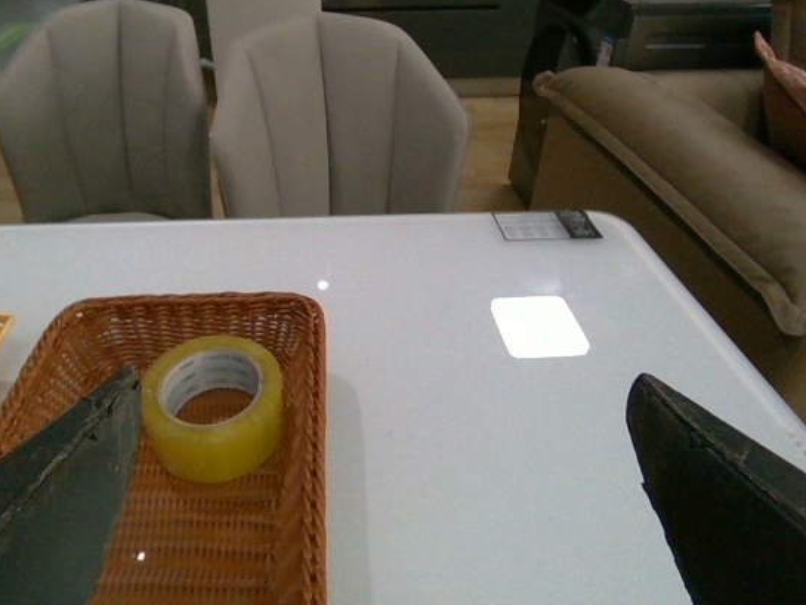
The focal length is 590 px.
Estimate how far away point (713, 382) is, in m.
0.583
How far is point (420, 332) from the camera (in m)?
0.633
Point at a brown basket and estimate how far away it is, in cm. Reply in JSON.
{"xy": [241, 539], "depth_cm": 41.6}
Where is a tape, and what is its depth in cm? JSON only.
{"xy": [222, 450], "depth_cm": 44.1}
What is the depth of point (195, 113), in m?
1.100
